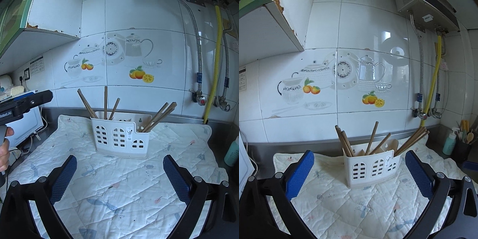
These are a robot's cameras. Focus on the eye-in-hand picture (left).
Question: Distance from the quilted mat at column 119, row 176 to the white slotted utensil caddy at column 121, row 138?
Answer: 4.8 inches or so.

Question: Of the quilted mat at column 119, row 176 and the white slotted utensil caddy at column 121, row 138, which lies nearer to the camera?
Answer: The quilted mat is closest.

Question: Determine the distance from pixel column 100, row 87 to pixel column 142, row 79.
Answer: About 7.3 inches.

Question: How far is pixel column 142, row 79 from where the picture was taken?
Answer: The camera is 17.0 inches from pixel column 142, row 79.

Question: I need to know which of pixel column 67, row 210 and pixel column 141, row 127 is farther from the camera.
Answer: The farther one is pixel column 141, row 127.

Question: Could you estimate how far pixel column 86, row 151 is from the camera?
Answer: It's about 16.2 inches away.

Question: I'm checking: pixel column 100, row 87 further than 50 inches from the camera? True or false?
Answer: False.

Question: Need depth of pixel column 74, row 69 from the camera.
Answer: 19.1 inches, roughly.

